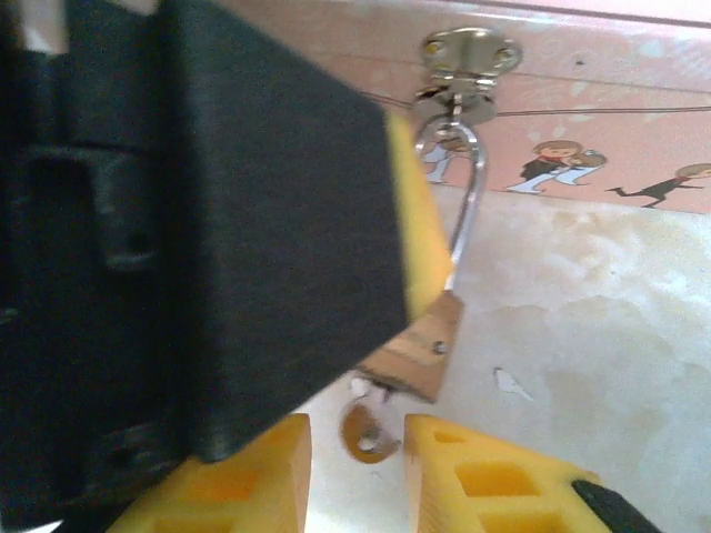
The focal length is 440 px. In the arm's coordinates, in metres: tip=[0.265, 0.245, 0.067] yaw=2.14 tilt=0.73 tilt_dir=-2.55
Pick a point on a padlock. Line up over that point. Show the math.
Padlock: pixel (417, 350)
Going straight down, the gripper lands at: (360, 420)
Gap right in the image: about 0.013 m
Gap up in the image: about 0.018 m
Image right, in the arm's axes = (cos(yaw), sin(yaw)) = (cos(2.14), sin(2.14)) = (-0.539, 0.842)
Image up, in the arm's axes = (-sin(yaw), cos(yaw)) = (-0.842, -0.539)
Move = gap right * image right + gap up * image up = 0.013 * (-0.539, 0.842) + 0.018 * (-0.842, -0.539) = (-0.022, 0.001) m
Goal = tip + move = (0.265, 0.245) + (-0.022, 0.001) = (0.243, 0.246) m
Length of the move = sqrt((-0.022)^2 + 0.001^2) = 0.022 m
Lined up to begin with (within 0.02 m)? 0.022 >= 0.02, so no
